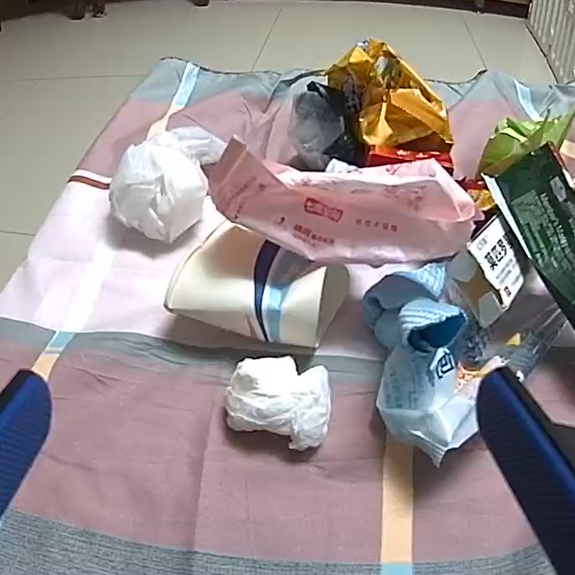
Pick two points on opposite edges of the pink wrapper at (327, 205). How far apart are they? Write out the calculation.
True span: about 13.7 cm
Edge pixels: (209, 190), (473, 225)
Span in the image = sqrt((473 - 209)^2 + (225 - 190)^2) = 266 px
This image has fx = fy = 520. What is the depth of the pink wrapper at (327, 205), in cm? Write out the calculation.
Distance = focal length * true span / span in the image = 520 * 13.7 / 266 = 26.8 cm
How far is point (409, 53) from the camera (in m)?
1.71
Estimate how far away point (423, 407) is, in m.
0.23
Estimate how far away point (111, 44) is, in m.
1.94
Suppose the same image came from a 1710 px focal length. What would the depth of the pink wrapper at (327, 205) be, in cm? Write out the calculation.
Distance = focal length * true span / span in the image = 1710 * 13.7 / 266 = 88.1 cm
